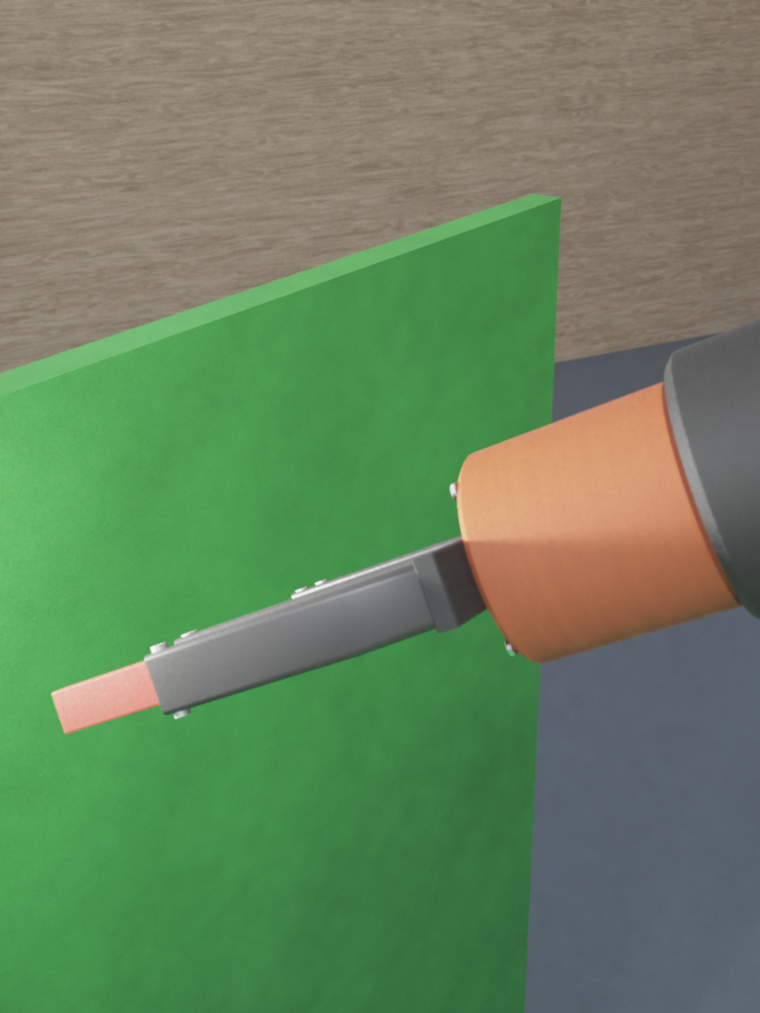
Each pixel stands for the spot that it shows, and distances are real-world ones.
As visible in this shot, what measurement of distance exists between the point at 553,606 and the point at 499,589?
0.014 meters

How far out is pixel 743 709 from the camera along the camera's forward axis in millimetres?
2135

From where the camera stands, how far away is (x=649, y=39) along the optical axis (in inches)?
139.71

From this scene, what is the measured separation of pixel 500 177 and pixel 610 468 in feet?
11.159

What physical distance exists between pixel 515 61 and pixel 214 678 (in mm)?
3401

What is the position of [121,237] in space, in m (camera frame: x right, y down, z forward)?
(-0.689, -0.715, 3.121)

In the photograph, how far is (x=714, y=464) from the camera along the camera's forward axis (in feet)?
0.855

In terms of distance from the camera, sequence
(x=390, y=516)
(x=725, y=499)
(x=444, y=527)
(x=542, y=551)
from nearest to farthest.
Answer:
(x=725, y=499) → (x=542, y=551) → (x=390, y=516) → (x=444, y=527)

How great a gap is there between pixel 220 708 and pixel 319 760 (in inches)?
3.90

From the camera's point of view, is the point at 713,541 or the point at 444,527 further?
the point at 444,527

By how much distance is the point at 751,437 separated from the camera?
25.8cm

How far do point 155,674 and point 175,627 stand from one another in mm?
209

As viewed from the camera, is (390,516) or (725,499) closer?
(725,499)

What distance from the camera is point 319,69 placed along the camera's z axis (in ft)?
10.385

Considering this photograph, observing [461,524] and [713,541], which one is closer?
[713,541]

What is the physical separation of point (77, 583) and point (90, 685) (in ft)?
0.435

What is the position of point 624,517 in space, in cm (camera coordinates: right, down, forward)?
(5.7, 0.3, 27.5)

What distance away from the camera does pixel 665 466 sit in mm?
272

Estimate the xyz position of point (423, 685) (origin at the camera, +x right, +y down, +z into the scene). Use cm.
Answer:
(2.6, 10.6, 69.7)

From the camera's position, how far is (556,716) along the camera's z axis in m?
2.129

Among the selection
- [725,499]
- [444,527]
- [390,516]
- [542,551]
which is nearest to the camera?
[725,499]

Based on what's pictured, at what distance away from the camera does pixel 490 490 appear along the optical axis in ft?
0.964

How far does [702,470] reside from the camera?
26.2 centimetres
